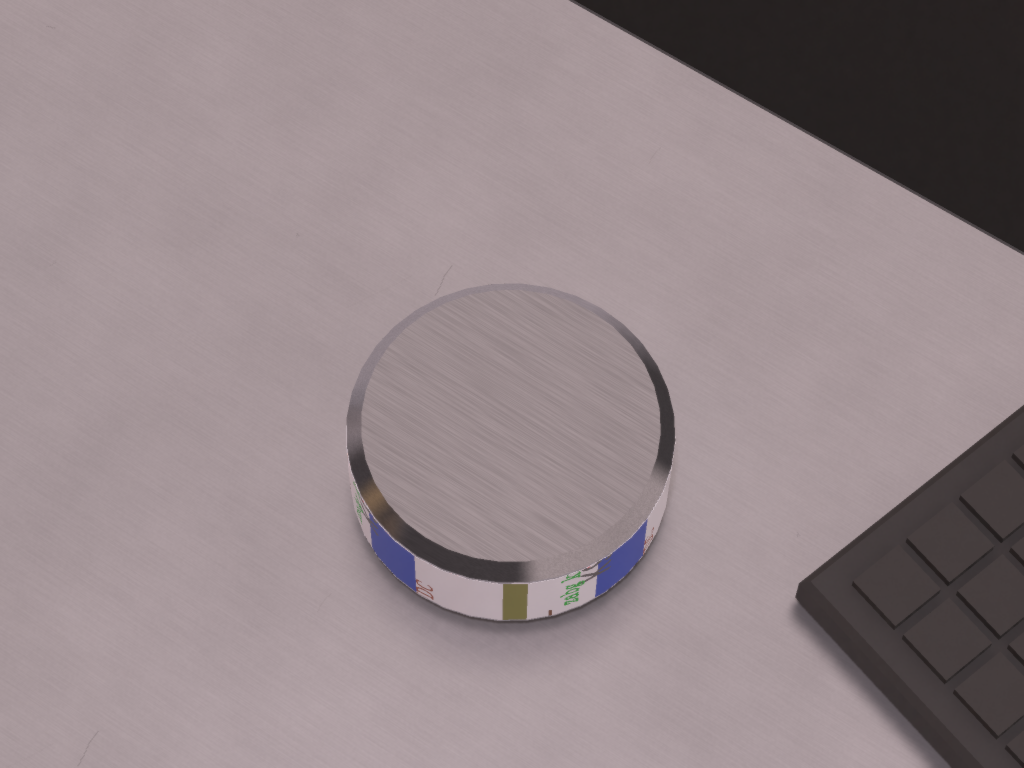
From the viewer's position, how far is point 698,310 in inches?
31.31

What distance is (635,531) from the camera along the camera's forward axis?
28.88 inches

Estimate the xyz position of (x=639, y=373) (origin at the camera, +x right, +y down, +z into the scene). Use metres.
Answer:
(0.033, -0.003, 0.748)

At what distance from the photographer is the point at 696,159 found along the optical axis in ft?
2.677

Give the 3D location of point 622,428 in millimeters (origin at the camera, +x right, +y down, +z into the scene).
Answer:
(28, 11, 741)

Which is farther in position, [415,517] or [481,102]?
[481,102]

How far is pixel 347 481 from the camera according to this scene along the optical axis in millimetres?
772

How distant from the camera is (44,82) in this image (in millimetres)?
825

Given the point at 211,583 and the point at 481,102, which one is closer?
the point at 211,583

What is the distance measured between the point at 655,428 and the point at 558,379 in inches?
1.12

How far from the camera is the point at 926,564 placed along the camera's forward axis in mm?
748

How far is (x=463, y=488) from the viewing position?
733 mm

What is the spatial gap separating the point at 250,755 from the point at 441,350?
0.377 ft

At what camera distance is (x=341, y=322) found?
79.2cm

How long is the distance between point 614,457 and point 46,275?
17.3cm

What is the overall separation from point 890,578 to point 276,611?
0.524ft

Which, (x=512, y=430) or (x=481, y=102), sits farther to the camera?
(x=481, y=102)

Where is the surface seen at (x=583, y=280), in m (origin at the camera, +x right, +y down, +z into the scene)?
(0.020, -0.029, 0.799)

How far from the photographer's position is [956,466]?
2.494ft

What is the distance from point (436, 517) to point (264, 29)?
0.179m

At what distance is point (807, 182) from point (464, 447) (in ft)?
0.464
